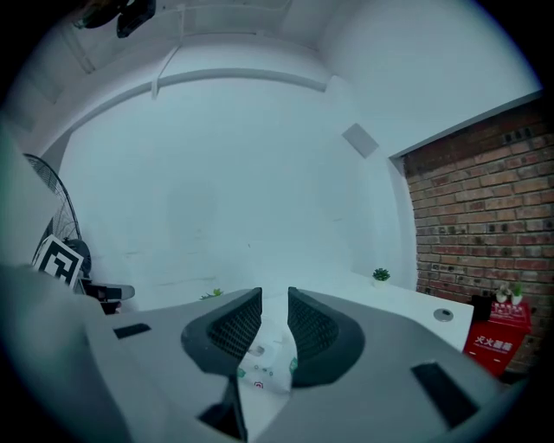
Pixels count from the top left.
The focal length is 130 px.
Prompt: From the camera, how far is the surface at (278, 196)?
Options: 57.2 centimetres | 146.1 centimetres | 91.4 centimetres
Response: 57.2 centimetres

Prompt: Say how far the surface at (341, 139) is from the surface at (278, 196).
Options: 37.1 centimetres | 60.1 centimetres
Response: 60.1 centimetres

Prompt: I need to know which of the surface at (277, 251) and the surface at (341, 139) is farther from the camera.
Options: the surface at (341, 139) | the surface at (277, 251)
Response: the surface at (341, 139)

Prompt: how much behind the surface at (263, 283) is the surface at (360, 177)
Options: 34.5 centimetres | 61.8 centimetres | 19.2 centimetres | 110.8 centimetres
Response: 19.2 centimetres

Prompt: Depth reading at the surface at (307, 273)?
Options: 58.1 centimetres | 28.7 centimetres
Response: 58.1 centimetres

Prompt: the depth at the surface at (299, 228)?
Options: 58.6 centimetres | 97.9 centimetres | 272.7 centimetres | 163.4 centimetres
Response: 58.6 centimetres

